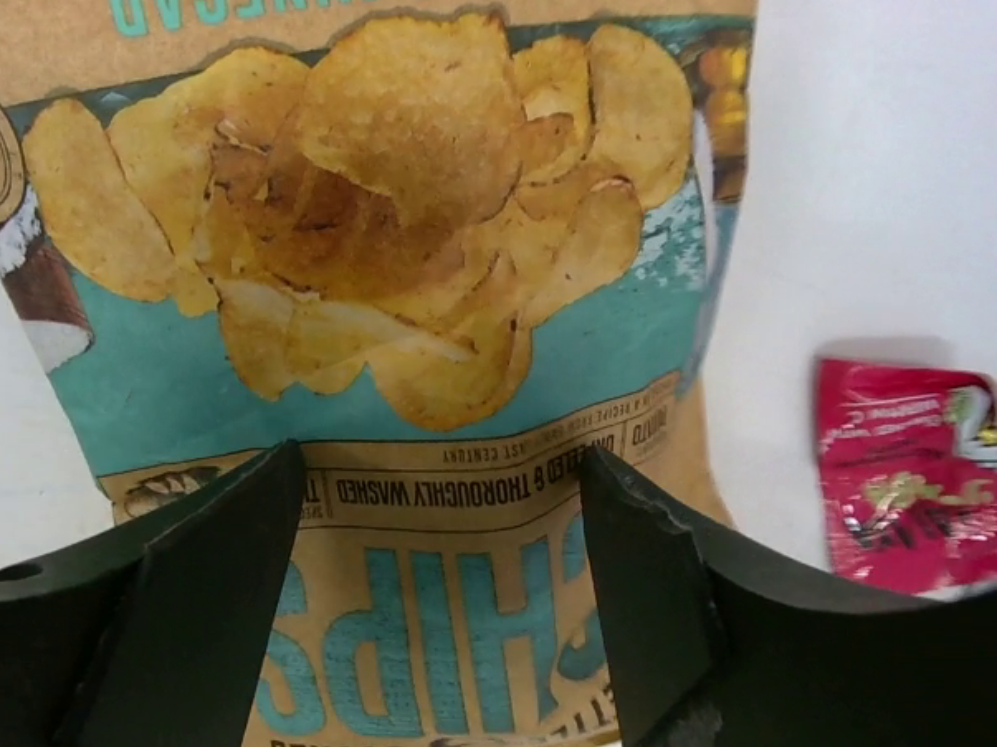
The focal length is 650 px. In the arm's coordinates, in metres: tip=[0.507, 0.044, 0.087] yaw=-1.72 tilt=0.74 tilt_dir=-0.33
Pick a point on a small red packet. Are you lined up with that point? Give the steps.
Small red packet: pixel (906, 480)
Spot straight below the gripper: (441, 460)
Error right in the image ≈ 0.179 m
Error up in the image ≈ -0.031 m
Image right, in the arm's axes = (cos(yaw), sin(yaw)) = (cos(-1.72), sin(-1.72)) = (-0.149, -0.989)
Image up, in the arm's axes = (-sin(yaw), cos(yaw)) = (0.989, -0.149)
Move = error right × image right + error up × image up = 0.179 × (-0.149, -0.989) + (-0.031) × (0.989, -0.149) = (-0.057, -0.172) m
Target = tip + move = (0.507, 0.044) + (-0.057, -0.172) = (0.450, -0.128) m
Distance to move = √((-0.057)² + (-0.172)²) = 0.181 m
Lined up (within 0.02 m)? 0.181 ≥ 0.02, so no
